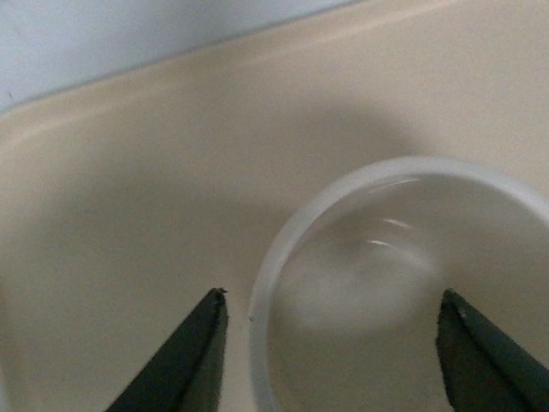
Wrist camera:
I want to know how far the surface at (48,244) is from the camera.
The depth is 8 inches.
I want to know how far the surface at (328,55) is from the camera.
The depth is 9 inches.
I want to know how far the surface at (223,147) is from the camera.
The depth is 8 inches.
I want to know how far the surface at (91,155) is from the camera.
The depth is 8 inches.
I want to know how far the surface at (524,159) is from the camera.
The depth is 9 inches.
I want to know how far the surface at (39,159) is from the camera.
The depth is 8 inches.
